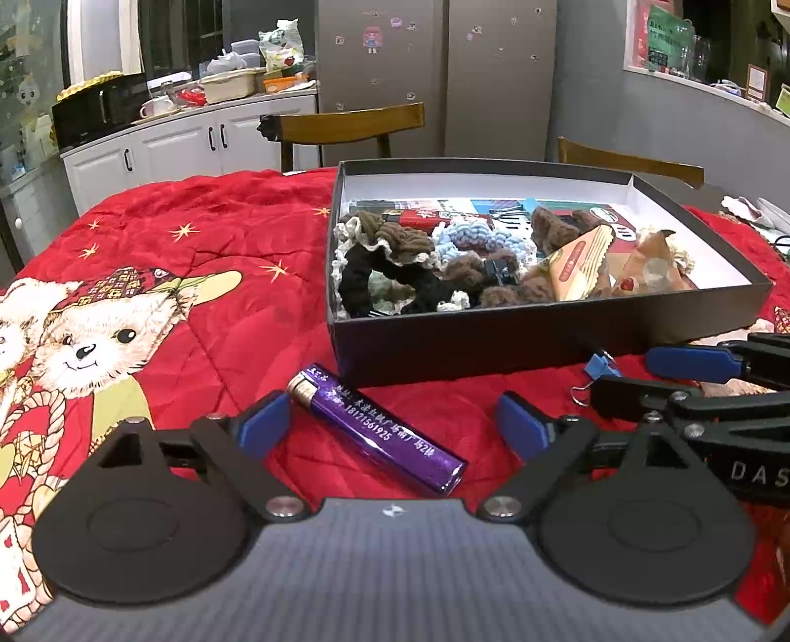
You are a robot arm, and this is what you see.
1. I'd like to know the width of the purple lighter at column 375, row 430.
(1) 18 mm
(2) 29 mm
(1) 18 mm
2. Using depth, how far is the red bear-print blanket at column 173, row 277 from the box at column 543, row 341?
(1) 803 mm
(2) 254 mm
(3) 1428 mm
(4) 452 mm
(2) 254 mm
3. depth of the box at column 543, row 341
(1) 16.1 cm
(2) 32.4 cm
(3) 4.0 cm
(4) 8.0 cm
(1) 16.1 cm
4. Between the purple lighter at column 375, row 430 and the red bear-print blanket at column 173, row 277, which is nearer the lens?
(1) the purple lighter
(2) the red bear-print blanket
(1) the purple lighter
